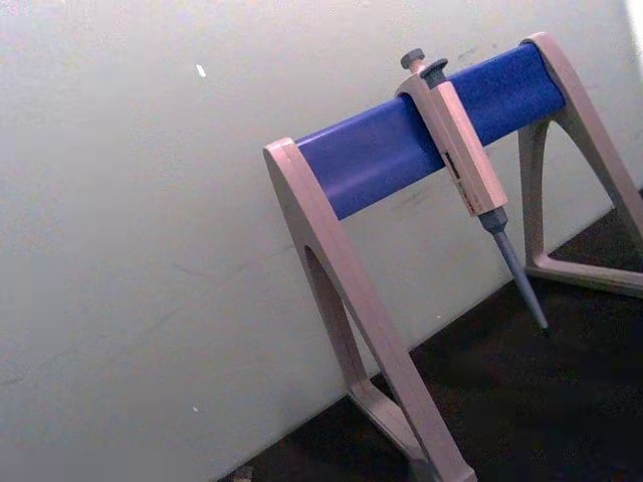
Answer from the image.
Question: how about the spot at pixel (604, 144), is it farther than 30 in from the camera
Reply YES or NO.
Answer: NO

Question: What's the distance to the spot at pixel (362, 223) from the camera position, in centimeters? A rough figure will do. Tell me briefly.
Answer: In this image, the depth of the spot at pixel (362, 223) is roughly 45 cm.

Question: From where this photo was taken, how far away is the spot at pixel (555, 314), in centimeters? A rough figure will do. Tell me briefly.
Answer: Measured from the camera, the spot at pixel (555, 314) is 42 cm away.

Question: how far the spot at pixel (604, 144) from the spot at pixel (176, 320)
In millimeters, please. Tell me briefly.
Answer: Straight-line distance, the spot at pixel (604, 144) to the spot at pixel (176, 320): 424 mm.

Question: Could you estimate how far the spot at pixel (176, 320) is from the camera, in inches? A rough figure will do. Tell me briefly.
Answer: From where the picture was taken, the spot at pixel (176, 320) is about 16 in away.

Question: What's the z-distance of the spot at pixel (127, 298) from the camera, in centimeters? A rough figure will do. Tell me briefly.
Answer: Measured from the camera, the spot at pixel (127, 298) is 38 cm away.

